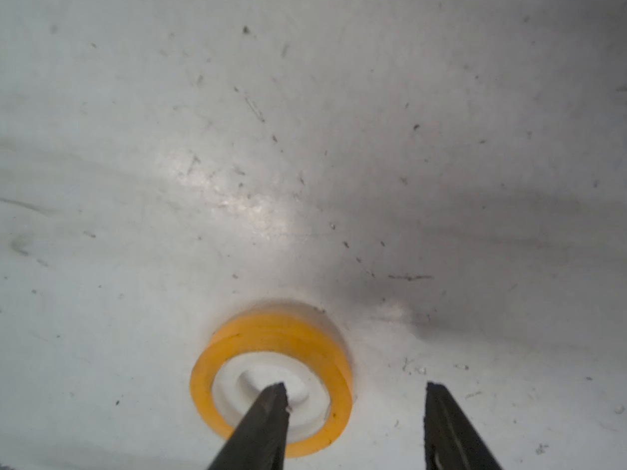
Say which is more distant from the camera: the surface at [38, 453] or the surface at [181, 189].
the surface at [38, 453]
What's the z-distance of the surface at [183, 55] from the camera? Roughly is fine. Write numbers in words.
nine centimetres
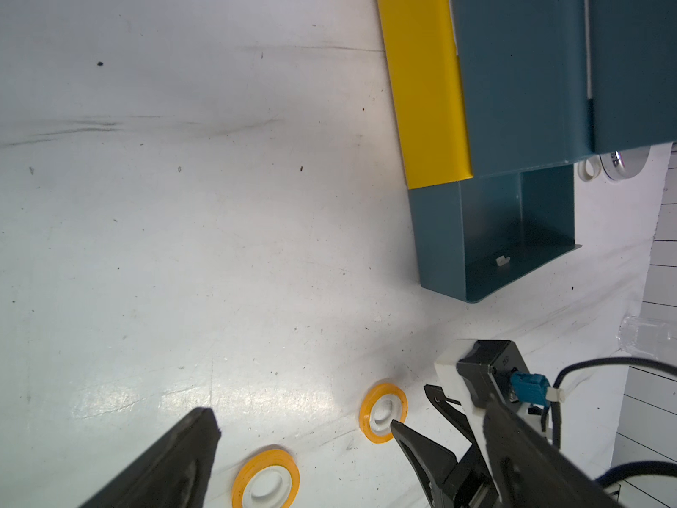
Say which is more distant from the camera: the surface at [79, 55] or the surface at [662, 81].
the surface at [79, 55]
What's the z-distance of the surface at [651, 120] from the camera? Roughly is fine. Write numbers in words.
thirteen centimetres
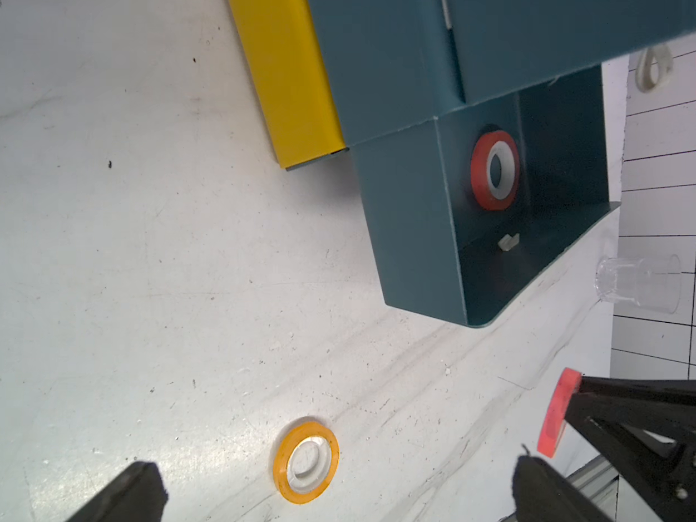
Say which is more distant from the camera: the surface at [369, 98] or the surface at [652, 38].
the surface at [369, 98]
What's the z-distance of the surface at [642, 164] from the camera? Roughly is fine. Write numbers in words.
seventy-one centimetres
